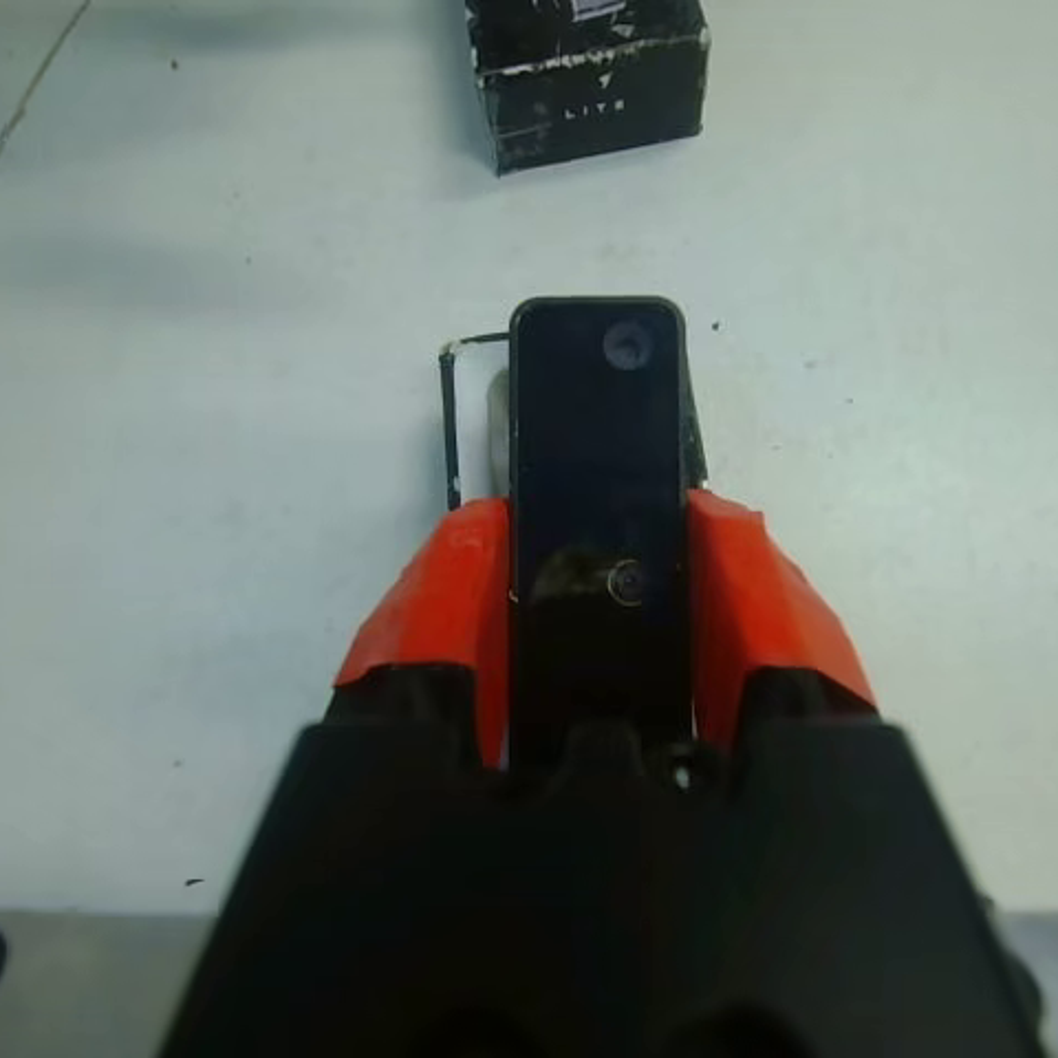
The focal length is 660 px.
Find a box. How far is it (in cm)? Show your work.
Location: (583, 78)
Edges: (479, 87), (704, 87)
Apparent size = 704 − 479 = 225 px
Real size ≈ 5.5 cm
Distance = focal length × real size / apparent size = 660 × 5.5 / 225 = 16.1 cm
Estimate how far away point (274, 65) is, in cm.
19.2
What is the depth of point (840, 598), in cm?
13.7
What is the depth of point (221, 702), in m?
0.143
